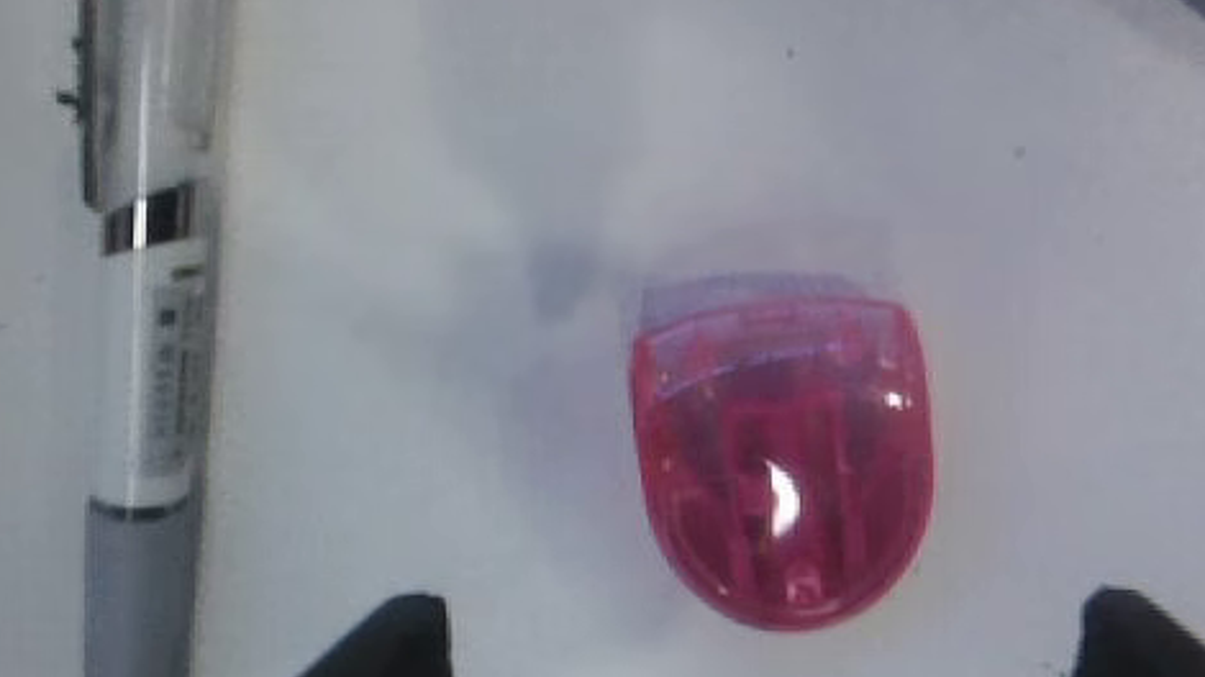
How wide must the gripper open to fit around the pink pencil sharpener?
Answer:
About 1.4 inches.
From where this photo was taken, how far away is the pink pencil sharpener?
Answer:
About 6.0 inches.
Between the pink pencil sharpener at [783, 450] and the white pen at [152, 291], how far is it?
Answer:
About 3.1 inches.
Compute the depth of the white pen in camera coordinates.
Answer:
About 6.0 inches.
